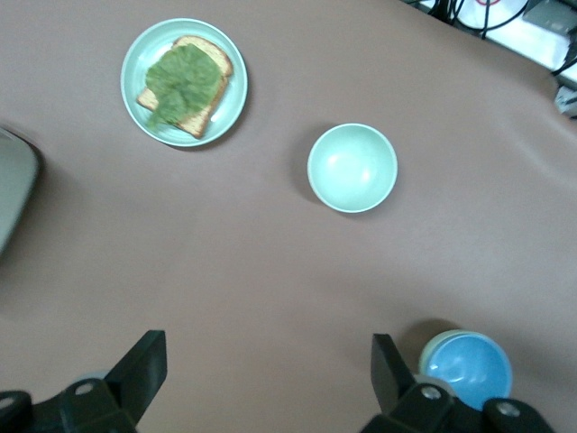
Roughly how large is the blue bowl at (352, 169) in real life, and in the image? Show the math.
Real size ≈ 13.7 cm
Edges: (307, 168), (397, 168)
Apparent size = 397 − 307 = 90 px
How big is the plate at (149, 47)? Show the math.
Real size ≈ 20.1 cm
Edges: (138, 36), (229, 127)
Apparent size = √((229 − 138)² + (127 − 36)²) = 129 px
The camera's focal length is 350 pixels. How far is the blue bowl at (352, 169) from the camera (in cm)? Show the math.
Distance = focal length × real size ÷ apparent size = 350 × 13.7 ÷ 90 = 53.3 cm
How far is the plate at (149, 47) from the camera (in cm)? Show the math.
Distance = focal length × real size ÷ apparent size = 350 × 20.1 ÷ 129 = 54.5 cm
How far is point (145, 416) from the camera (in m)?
0.608
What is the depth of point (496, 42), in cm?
57.2
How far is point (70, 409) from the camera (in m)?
0.095
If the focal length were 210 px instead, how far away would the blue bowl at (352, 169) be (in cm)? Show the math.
Distance = focal length × real size ÷ apparent size = 210 × 13.7 ÷ 90 = 32.0 cm
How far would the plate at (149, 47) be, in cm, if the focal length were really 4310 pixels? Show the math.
Distance = focal length × real size ÷ apparent size = 4310 × 20.1 ÷ 129 = 671.6 cm
